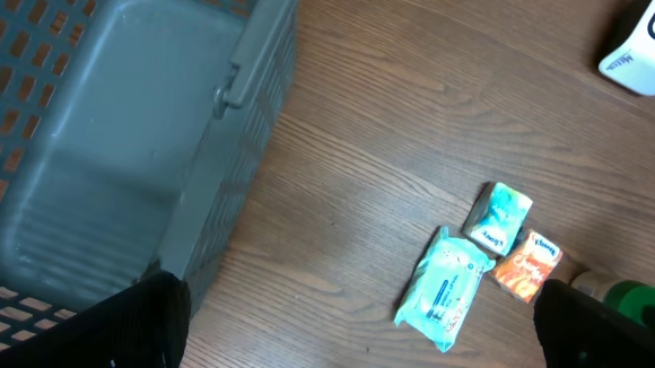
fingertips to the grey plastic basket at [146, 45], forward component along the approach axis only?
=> 37.0 cm ahead.
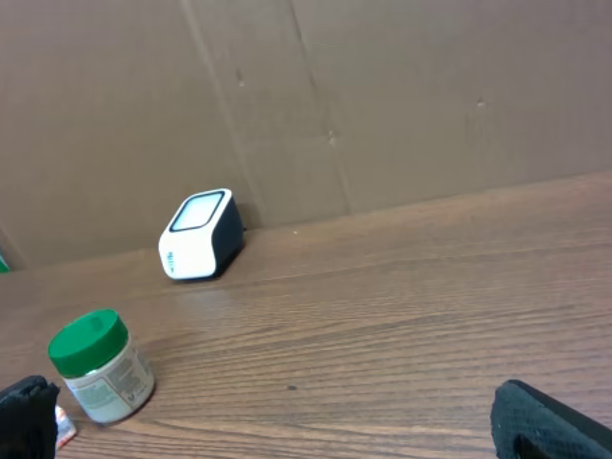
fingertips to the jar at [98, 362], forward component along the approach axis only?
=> 22.0 cm ahead.
